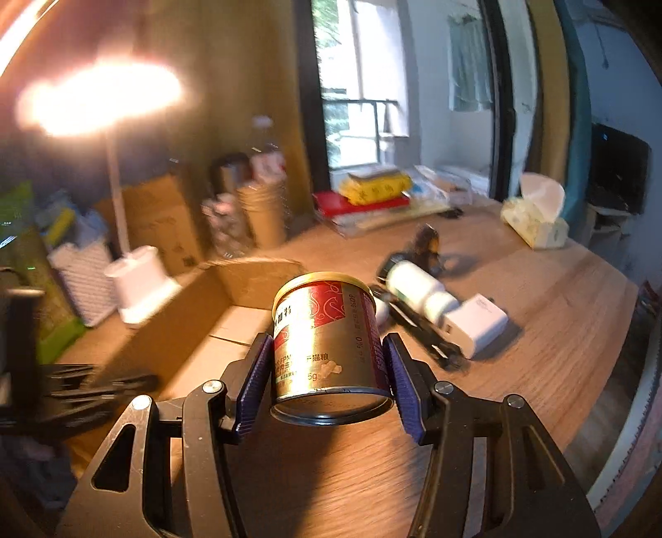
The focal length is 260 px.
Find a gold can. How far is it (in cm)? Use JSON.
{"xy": [329, 366], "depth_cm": 8.8}
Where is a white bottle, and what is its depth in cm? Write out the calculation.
Pixel: (414, 286)
Edges: (409, 307), (433, 277)
Size in pixels = √((433 - 409)² + (307 - 277)²) = 38 px
Actual size ≈ 3.9 cm
Distance = focal length · actual size / size in pixels = 260 · 3.9 / 38 = 26.7 cm
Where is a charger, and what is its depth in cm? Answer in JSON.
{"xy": [472, 325], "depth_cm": 20.1}
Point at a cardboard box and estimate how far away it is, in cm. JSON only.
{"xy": [159, 219], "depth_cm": 33.6}
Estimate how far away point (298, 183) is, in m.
0.502
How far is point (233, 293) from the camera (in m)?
0.294
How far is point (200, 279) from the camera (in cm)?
25.6
